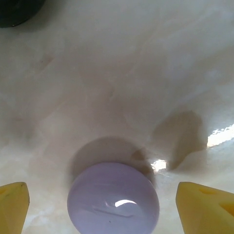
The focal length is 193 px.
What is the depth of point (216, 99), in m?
0.088
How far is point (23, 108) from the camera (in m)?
0.106
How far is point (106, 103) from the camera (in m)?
0.097
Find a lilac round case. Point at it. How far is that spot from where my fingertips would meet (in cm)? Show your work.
Where the fingertips would meet: pixel (102, 191), depth ~ 9.3 cm
Lilac round case: pixel (113, 200), depth ~ 9.0 cm
Ahead = object depth - fingertip depth = 9.0 - 9.3 = -0.3 cm
Right of the fingertips ~ 0.5 cm
Down from the fingertips ~ 0.3 cm
Total distance = sqrt(ahead**2 + right**2 + down**2) = sqrt((-0.3)**2 + 0.5**2 + 0.3**2) = 0.7 cm
